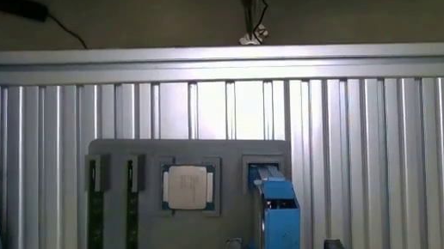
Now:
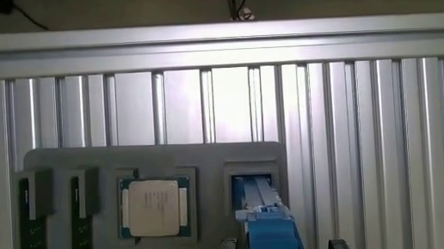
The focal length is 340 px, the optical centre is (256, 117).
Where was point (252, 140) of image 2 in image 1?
[264, 138]
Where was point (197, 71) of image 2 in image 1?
[223, 83]
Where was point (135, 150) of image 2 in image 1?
[174, 142]
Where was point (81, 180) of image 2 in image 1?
[134, 163]
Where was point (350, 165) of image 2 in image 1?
[341, 160]
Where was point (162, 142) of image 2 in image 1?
[194, 137]
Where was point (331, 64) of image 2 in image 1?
[329, 81]
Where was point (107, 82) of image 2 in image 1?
[152, 89]
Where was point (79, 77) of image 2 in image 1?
[132, 85]
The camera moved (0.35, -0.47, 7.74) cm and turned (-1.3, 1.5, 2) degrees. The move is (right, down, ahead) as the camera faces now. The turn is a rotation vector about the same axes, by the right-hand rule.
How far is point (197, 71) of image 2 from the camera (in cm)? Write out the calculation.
Same point in image 1: (223, 83)
Lens distortion: small
With the camera's turn undone = (223, 83) rotated by (1.3, -1.5, -2) degrees = (213, 76)
Disparity in x = 213 - 197 = 16 px
Pixels from centre = 213 - 256 = -43 px
Depth = (focal length * move right - pixels from centre * move ahead) / disparity = (340 * 0.35 - (-43) * 7.74) / 16 = (119 - (-332.82)) / 16 = 451.82 / 16 = 28.2 cm
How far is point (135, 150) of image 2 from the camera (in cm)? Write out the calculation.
Same point in image 1: (174, 142)
Lens distortion: small
With the camera's turn undone = (174, 142) rotated by (1.3, -1.5, -2) degrees = (165, 137)
Disparity in x = 165 - 135 = 30 px
Pixels from centre = 165 - 256 = -91 px
Depth = (focal length * move right - pixels from centre * move ahead) / disparity = (340 * 0.35 - (-91) * 7.74) / 30 = (119 - (-704.34)) / 30 = 823.34 / 30 = 27.4 cm
